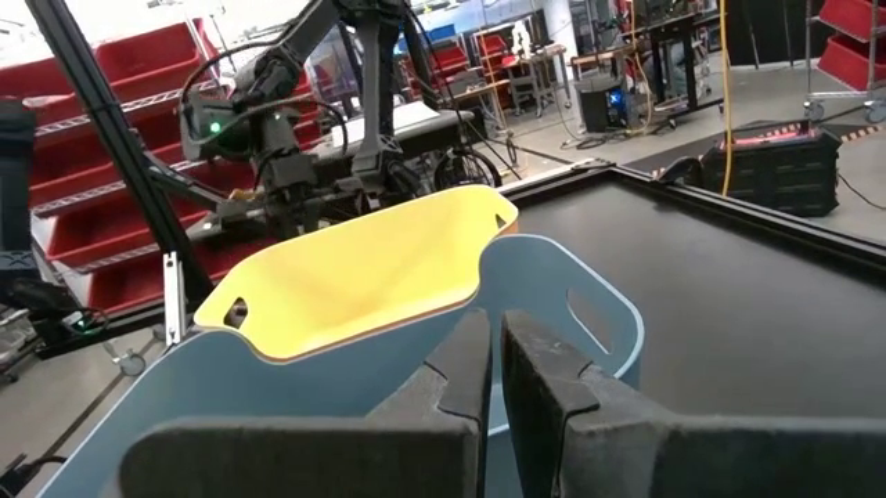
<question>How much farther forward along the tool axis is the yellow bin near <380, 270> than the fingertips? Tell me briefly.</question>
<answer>403 mm or so.</answer>
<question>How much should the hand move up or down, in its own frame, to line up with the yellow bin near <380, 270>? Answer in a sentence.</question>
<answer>The gripper should go 157 mm down.</answer>
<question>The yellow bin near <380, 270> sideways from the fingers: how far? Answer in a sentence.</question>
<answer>It's 94 mm to the left.</answer>
